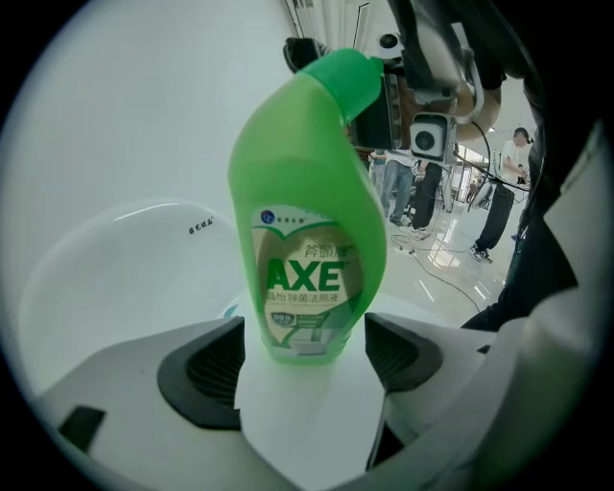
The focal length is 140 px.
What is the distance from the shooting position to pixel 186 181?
490 mm

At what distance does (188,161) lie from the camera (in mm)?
486
